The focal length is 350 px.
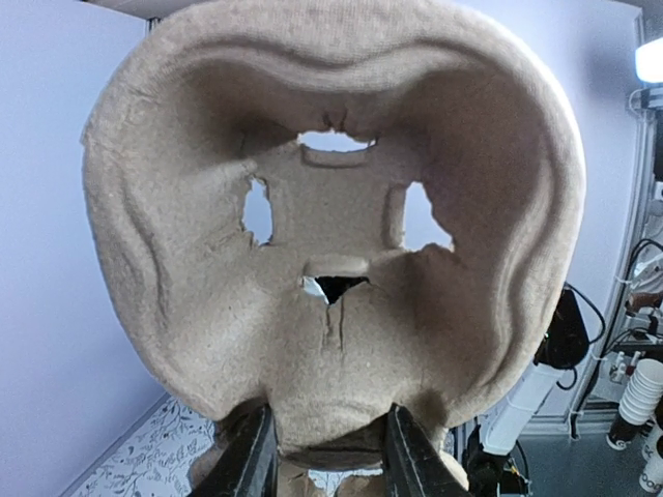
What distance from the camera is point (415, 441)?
7.1cm

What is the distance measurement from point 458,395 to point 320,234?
61 millimetres

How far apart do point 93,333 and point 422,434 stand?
754 mm

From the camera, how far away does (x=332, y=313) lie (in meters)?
0.103

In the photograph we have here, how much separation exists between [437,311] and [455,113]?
0.178 feet

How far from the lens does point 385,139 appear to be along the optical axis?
0.295 ft

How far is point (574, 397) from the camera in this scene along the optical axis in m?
0.630

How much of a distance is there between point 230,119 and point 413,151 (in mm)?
48

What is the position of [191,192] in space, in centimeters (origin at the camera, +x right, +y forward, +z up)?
(-3.3, 8.0, 1.2)

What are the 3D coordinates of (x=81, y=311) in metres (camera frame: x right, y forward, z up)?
(-0.494, 0.579, -0.135)

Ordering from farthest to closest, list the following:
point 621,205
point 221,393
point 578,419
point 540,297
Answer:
point 578,419 → point 621,205 → point 221,393 → point 540,297

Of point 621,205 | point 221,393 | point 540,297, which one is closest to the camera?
point 540,297

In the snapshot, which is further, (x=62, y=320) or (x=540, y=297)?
(x=62, y=320)

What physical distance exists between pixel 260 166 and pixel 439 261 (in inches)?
2.25

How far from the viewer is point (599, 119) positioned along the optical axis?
0.487 meters

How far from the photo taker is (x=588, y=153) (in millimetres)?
512

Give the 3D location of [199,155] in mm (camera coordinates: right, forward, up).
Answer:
(-31, 79, 21)

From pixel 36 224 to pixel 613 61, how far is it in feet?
3.554

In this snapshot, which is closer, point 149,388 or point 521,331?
point 521,331

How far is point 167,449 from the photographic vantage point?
2.060 ft

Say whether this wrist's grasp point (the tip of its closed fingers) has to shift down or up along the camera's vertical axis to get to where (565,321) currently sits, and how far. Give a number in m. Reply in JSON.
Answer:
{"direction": "down", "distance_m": 0.042}

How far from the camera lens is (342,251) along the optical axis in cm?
10.9

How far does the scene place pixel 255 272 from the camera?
104mm

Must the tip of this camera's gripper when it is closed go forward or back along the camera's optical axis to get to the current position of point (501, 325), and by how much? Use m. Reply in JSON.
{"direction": "back", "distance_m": 0.021}

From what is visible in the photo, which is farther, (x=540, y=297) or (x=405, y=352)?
(x=405, y=352)

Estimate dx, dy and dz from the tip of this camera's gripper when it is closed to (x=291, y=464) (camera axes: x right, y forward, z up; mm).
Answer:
(-12, 2, -17)

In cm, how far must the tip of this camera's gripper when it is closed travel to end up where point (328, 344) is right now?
2.4
